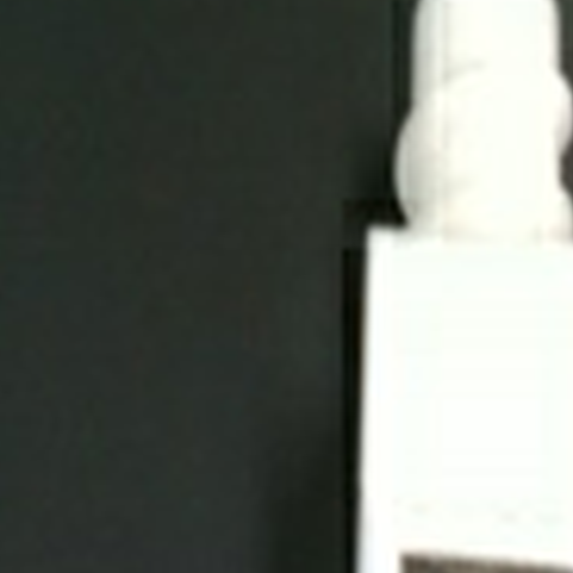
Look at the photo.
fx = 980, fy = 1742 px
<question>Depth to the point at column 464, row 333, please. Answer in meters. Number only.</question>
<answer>0.112</answer>
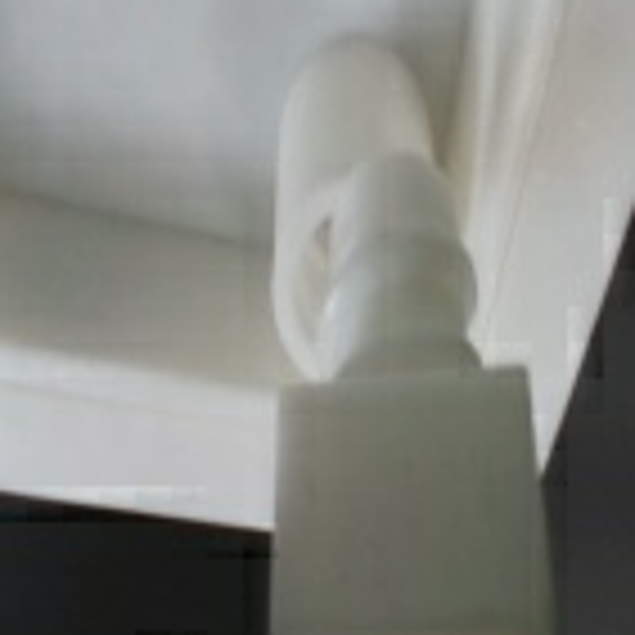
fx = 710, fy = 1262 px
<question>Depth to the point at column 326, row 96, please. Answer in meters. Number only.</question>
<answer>0.135</answer>
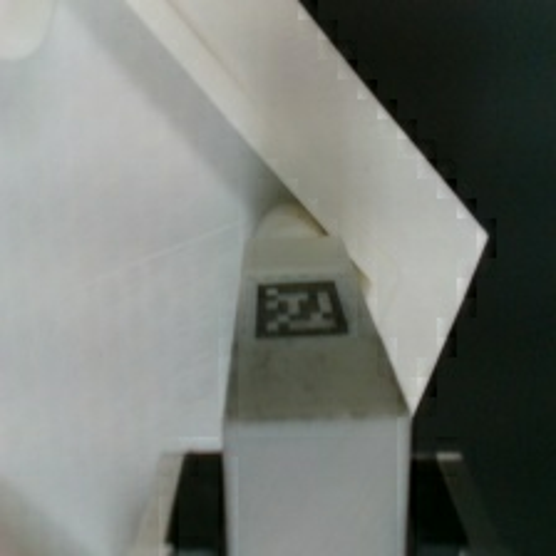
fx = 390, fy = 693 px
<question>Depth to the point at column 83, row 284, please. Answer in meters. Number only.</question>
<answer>0.149</answer>
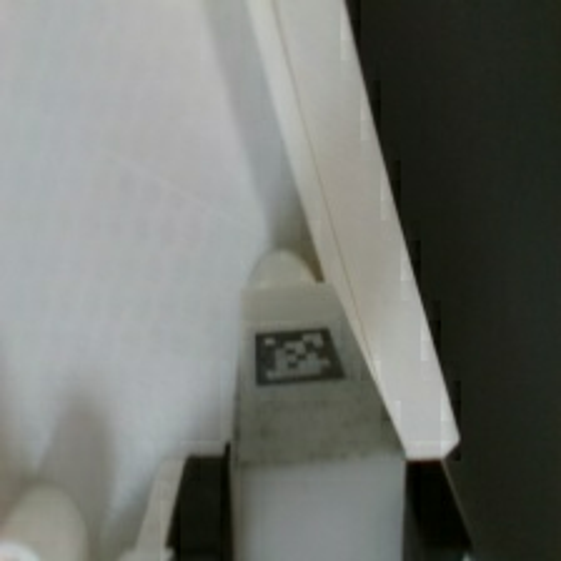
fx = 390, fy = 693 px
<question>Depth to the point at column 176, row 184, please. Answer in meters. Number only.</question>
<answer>0.154</answer>
